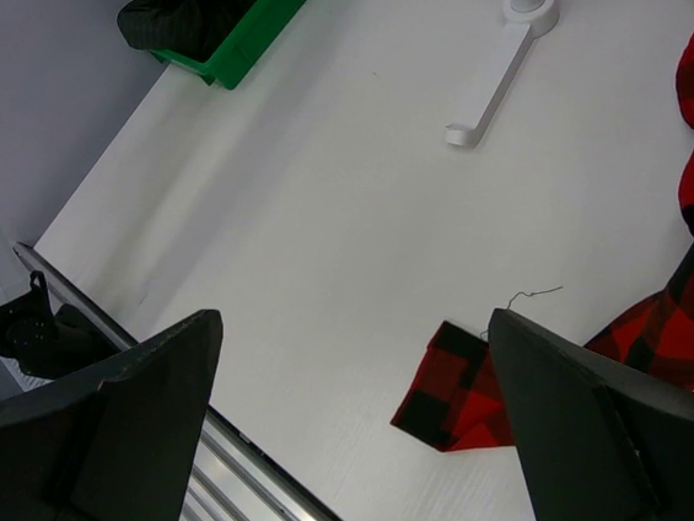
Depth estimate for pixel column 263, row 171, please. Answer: 0.607 m
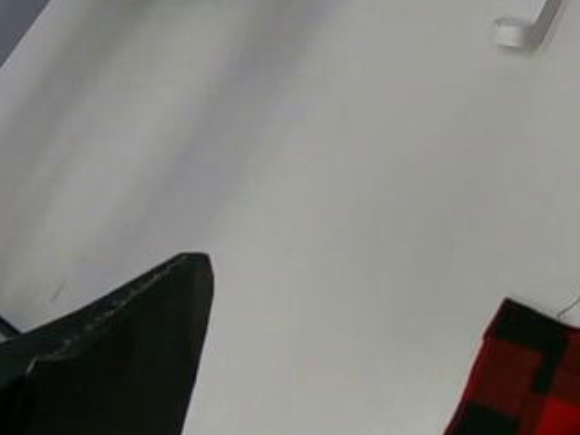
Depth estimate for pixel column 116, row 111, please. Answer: 0.706 m
